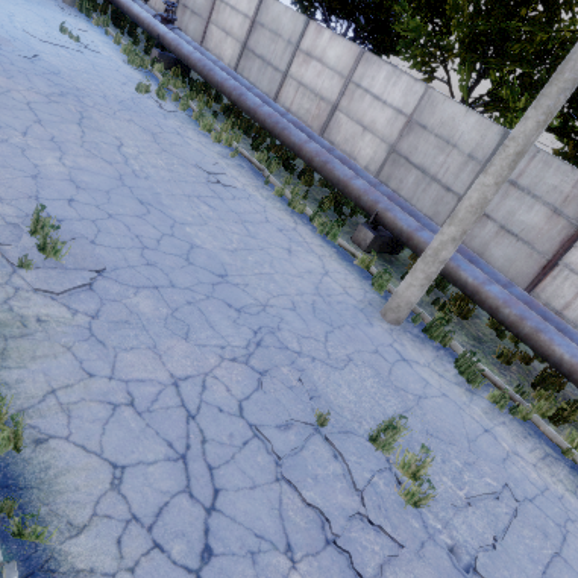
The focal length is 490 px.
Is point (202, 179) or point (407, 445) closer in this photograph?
point (407, 445)

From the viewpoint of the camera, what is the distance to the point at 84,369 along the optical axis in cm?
518

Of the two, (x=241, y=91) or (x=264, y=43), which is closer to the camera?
(x=241, y=91)

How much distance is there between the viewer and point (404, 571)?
4.89 metres

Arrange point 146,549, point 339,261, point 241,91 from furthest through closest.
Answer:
point 241,91
point 339,261
point 146,549

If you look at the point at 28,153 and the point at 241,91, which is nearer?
the point at 28,153

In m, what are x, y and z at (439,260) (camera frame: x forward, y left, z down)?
(9.24, -2.69, -0.46)

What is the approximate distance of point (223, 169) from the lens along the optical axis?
42.9ft

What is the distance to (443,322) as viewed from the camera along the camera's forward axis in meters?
10.0

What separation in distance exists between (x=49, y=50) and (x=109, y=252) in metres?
10.7

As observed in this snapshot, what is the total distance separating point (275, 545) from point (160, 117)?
12760mm

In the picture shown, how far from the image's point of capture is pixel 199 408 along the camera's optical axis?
18.1ft

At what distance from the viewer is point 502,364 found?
10.8 m

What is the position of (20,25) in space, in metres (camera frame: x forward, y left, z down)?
(15.60, 8.48, -8.17)

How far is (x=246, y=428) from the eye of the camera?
220 inches

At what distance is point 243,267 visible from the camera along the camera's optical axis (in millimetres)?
8976

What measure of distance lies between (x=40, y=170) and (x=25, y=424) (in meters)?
5.67

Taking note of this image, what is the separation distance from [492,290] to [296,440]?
654 cm

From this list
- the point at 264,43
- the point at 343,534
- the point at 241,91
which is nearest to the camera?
the point at 343,534

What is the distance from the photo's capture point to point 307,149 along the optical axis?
46.1 ft

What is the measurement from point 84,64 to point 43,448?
47.1 feet

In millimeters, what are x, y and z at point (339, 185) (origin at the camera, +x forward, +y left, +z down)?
(13292, -1243, -2616)

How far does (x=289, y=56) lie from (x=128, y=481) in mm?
17700
